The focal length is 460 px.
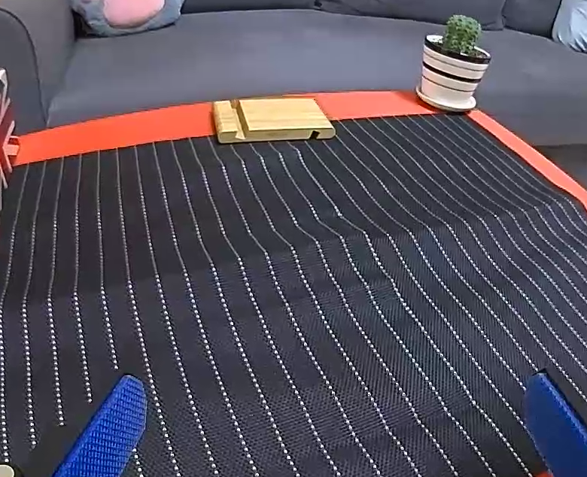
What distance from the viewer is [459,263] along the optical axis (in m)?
0.364

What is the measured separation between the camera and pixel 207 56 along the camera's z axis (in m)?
0.800

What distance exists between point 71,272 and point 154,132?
22.2 centimetres

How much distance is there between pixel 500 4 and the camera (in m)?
1.262

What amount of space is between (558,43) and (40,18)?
1.534 metres

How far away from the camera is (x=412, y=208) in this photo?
1.364ft

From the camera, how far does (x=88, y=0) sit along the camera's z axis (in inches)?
33.37

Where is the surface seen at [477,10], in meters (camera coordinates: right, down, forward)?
(0.561, -0.722, 1.245)

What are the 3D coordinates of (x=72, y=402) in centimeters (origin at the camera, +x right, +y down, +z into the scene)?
(-13.4, 9.6, 24.3)

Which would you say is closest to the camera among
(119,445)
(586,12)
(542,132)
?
(119,445)

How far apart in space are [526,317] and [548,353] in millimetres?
36

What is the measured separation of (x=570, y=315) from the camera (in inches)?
12.82

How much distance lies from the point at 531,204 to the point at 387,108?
0.241 metres

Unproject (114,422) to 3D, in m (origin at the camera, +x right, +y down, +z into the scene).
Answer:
(-0.041, 0.041, 0.094)

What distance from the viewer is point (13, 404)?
23.4cm

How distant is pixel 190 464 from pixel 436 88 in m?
0.550

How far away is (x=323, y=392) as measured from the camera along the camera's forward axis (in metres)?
0.267

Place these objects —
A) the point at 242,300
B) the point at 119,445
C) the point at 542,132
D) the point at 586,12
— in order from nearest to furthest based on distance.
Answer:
the point at 119,445 → the point at 242,300 → the point at 542,132 → the point at 586,12

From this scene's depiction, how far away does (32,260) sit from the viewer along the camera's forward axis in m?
0.329

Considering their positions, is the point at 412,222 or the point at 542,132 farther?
the point at 542,132

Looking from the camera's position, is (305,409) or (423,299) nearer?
(305,409)

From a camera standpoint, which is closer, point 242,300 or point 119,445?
point 119,445

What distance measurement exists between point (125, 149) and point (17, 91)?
30.8 centimetres
